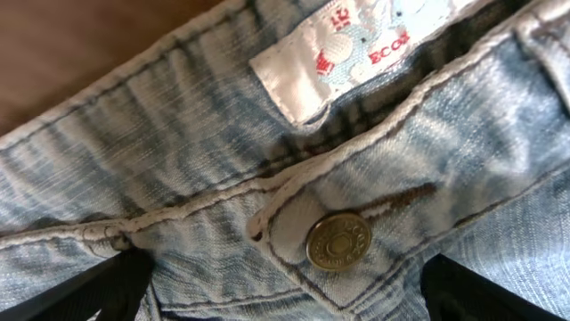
What's the depth of the waistband near column 223, row 191 in this frame? -> 8.4 centimetres.
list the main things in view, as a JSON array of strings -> ["denim garment", "metal button", "fabric label", "brown surface", "black gripper fingers"]
Give the depth of the surface at column 543, row 116 relative to the camera. -> 7.5 centimetres.
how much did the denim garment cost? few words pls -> Can't tell from the photo.
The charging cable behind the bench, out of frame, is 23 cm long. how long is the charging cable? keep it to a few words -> 23 cm
What distance is the surface at column 419, row 63 from the camera at? -> 7.2 centimetres.
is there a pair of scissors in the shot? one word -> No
How far is the surface at column 501, row 230 from me, looking through this camera? -> 9.5 centimetres.
